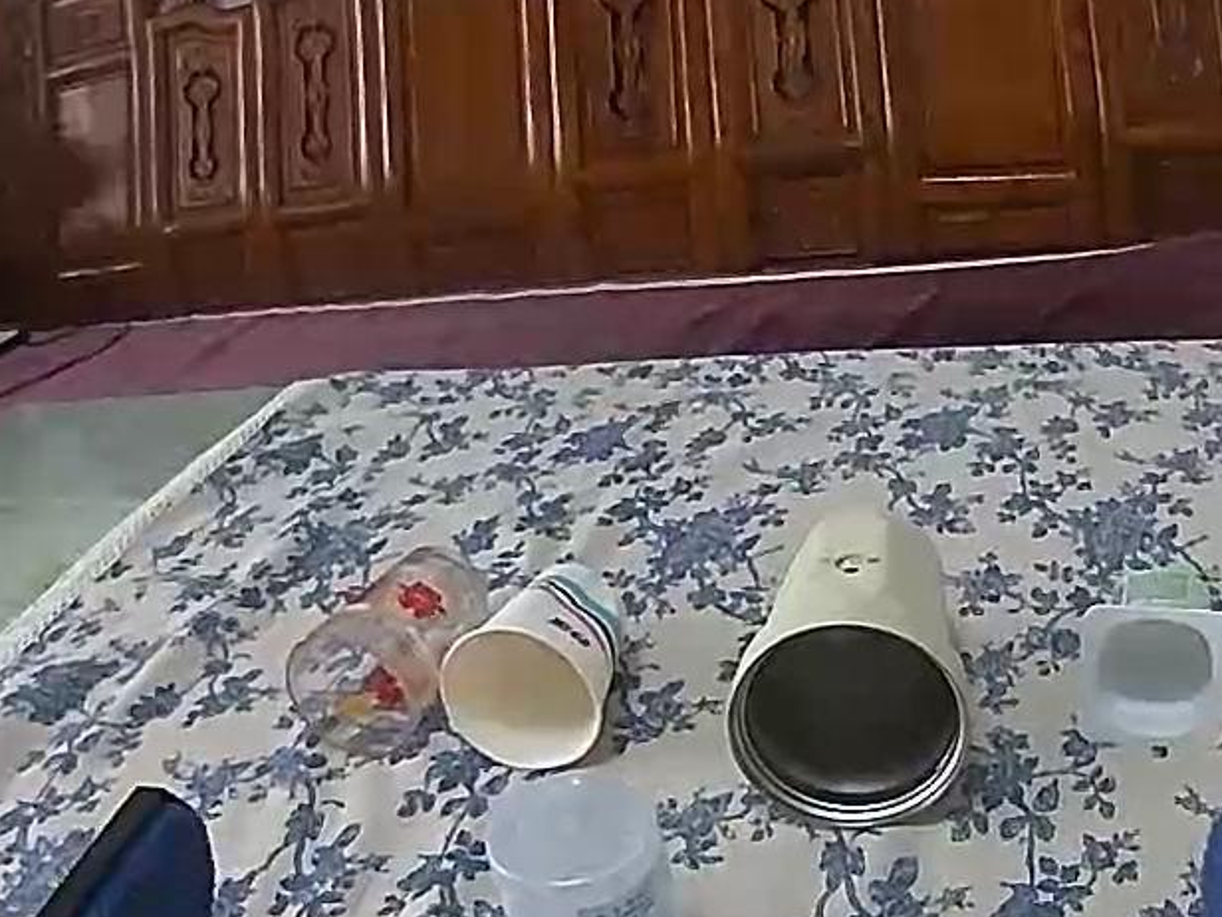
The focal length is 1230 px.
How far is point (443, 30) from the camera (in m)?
1.611
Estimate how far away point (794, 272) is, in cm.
150.9
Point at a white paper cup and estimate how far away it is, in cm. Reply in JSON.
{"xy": [520, 681], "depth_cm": 51.2}
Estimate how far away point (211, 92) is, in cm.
173.1
